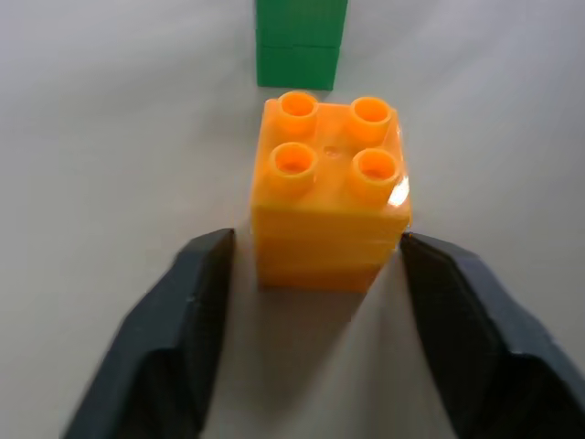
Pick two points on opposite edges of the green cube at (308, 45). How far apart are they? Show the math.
Actual span ≈ 3.0 cm
Edge pixels: (255, 45), (340, 45)
Span in the image = 340 - 255 = 85 px
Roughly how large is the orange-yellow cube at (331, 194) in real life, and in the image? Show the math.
Actual span ≈ 4.7 cm
Edge pixels: (326, 289), (337, 104)
Span in the image = √((337 - 326)² + (289 - 104)²) = 185 px
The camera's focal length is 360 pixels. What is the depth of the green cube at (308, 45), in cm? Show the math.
Distance = focal length × actual span / span in the image = 360 × 3.0 / 85 = 12.7 cm
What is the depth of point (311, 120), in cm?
8.1
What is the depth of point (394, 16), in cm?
17.0
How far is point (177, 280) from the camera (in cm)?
7.2
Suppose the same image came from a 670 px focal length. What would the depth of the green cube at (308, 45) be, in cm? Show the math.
Distance = focal length × actual span / span in the image = 670 × 3.0 / 85 = 23.6 cm
